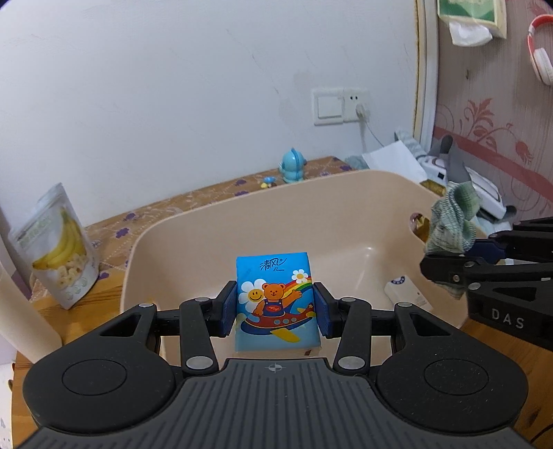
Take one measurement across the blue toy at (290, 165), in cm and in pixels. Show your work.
Real size ~ 4.5 cm
Edge pixels: (280, 163), (303, 168)
Size in pixels = sqrt((303 - 280)**2 + (168 - 163)**2) = 24 px
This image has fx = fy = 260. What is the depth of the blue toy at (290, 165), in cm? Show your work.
Distance = focal length * real size / size in pixels = 260 * 4.5 / 24 = 48.8 cm
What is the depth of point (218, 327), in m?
0.098
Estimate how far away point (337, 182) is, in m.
0.284
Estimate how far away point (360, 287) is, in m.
0.297
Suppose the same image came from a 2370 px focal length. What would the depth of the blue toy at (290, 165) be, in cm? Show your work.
Distance = focal length * real size / size in pixels = 2370 * 4.5 / 24 = 444.4 cm
